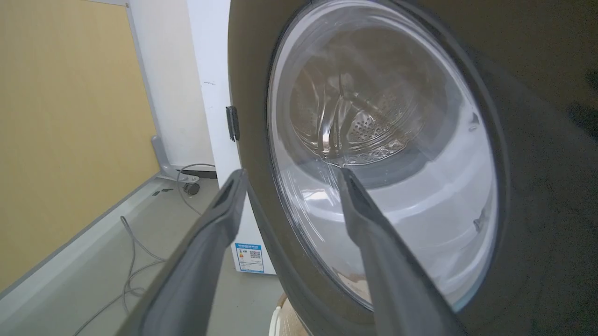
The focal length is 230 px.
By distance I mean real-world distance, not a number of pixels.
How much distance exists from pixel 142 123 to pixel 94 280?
0.598 m

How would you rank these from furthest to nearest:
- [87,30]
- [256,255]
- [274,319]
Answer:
[87,30]
[256,255]
[274,319]

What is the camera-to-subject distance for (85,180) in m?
0.746

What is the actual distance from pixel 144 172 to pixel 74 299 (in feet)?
1.681

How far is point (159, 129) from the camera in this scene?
1.050m

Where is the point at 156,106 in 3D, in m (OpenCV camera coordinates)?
(-0.622, -0.250, 1.016)

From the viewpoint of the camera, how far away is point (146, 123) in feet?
3.209

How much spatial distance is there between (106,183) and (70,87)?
34.5 centimetres

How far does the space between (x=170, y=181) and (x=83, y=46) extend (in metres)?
0.663

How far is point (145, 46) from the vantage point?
89.9 centimetres

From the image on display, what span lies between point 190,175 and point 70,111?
515mm

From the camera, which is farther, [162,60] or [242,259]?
[162,60]

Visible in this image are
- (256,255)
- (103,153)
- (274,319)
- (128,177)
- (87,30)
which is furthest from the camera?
(128,177)

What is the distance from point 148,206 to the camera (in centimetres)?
99.5

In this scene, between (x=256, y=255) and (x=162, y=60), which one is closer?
(x=256, y=255)

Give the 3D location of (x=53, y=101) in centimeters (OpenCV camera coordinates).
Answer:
(-69.9, -17.6, 62.6)

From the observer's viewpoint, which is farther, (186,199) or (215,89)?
(186,199)

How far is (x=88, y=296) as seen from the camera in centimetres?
61.9

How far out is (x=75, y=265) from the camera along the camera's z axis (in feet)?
2.354

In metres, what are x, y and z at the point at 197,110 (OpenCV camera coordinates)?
(-0.435, -0.228, 1.010)

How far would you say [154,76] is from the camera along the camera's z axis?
95.2cm

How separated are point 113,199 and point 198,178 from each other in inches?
13.33

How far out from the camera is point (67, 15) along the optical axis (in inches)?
24.94
